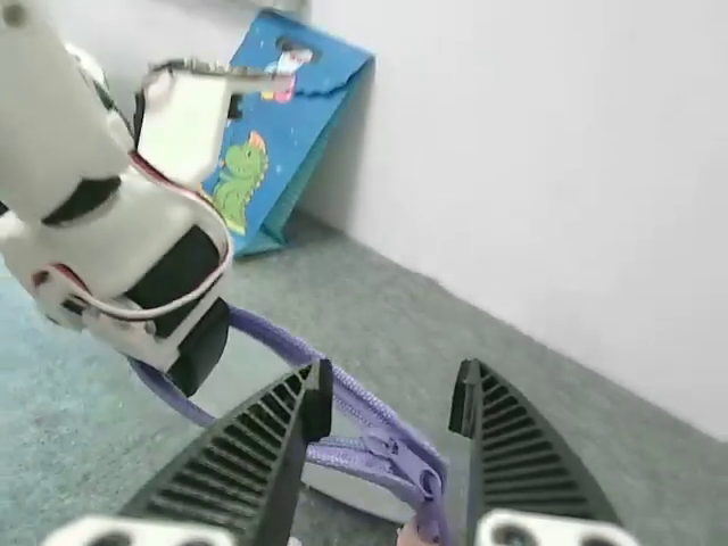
How far into the scene is the surface at (445, 406), counting from the camera? (Unit: cm)
Answer: 42.7 centimetres
How far into the scene is the surface at (451, 26), counting from the camera? (Unit: cm)
Answer: 49.0 centimetres
How far into the scene is the surface at (116, 454), counting from the camera? (Unit: cm)
Answer: 34.3 centimetres
